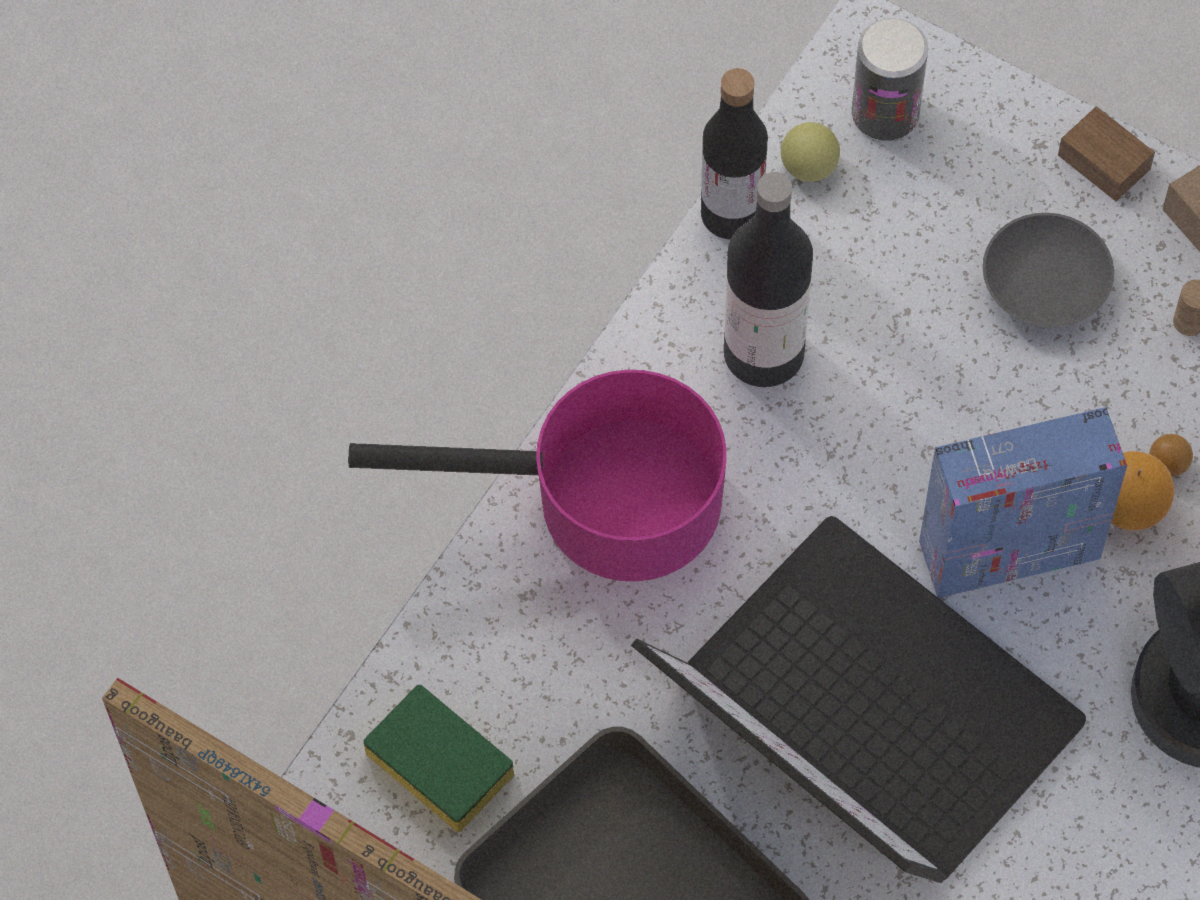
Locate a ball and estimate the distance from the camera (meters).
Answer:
[810,151], 3.234 meters

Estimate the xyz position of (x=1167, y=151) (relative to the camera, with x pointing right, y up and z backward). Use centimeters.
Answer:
(54.6, 28.7, -329.0)

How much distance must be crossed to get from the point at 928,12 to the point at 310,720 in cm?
125.1

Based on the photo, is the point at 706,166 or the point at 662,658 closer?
the point at 662,658

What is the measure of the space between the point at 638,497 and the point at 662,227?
123.3 centimetres

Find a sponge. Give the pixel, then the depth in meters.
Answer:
(439,757), 2.991 meters

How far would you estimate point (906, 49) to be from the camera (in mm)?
3201

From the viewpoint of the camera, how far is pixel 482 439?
4190mm

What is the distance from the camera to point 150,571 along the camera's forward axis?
4117mm

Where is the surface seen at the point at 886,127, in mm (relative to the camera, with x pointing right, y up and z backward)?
(274, 309, -3272)

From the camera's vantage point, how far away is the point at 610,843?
298.4 centimetres

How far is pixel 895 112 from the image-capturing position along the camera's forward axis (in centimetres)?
324.9

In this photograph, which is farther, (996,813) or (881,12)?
(881,12)

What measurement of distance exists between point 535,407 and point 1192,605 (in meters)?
1.506

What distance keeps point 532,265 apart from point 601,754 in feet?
4.510

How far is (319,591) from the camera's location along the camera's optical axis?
13.459ft

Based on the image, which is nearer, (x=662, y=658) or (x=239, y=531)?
(x=662, y=658)

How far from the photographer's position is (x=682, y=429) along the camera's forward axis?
3.149 metres

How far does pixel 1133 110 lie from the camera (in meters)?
4.386
